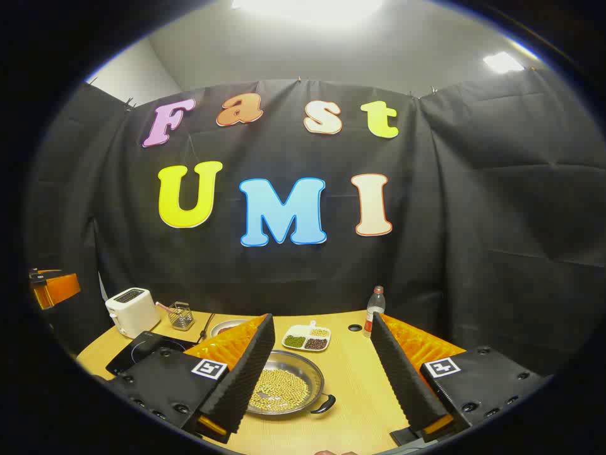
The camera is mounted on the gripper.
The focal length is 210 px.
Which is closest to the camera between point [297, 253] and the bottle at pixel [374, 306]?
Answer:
bottle at pixel [374, 306]
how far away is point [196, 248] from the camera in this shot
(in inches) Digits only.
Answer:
30.4
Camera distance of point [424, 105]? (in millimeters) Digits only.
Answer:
797
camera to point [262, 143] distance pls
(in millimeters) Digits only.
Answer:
774
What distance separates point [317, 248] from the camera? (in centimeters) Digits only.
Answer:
81.2
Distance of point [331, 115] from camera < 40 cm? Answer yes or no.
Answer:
No
